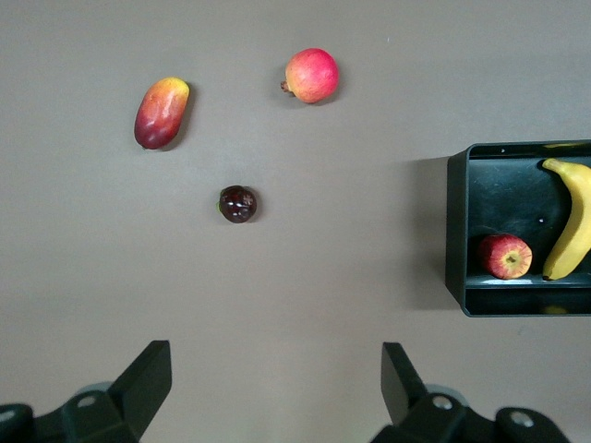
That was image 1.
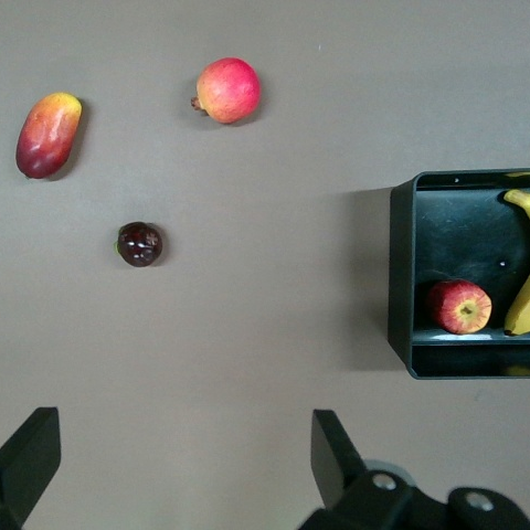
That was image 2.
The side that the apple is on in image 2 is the right.
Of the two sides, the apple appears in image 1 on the right.
